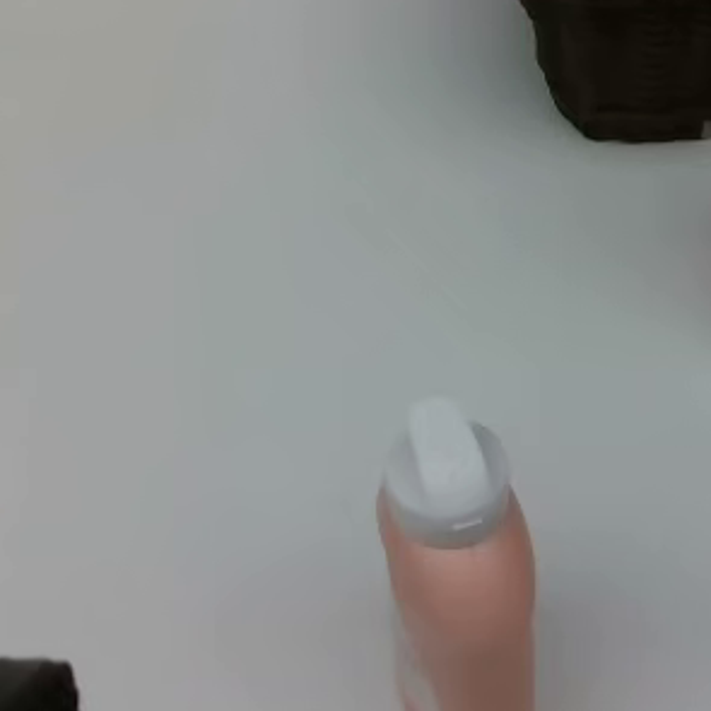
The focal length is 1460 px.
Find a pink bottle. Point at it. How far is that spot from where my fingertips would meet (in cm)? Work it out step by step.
Where the fingertips would meet: at (535, 694), depth ≈ 12.4 cm
Pink bottle: at (451, 524), depth ≈ 31.1 cm
Forward = object depth - fingertip depth = 31.1 - 12.4 = 18.7 cm
Right of the fingertips ≈ -1.3 cm
Down from the fingertips ≈ 1.0 cm
Distance = sqrt(forward^2 + right^2 + down^2) = sqrt(18.7^2 + (-1.3)^2 + 1.0^2) = 18.8 cm
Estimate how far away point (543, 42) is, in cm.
51.5
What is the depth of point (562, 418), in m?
0.460
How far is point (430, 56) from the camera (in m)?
0.575
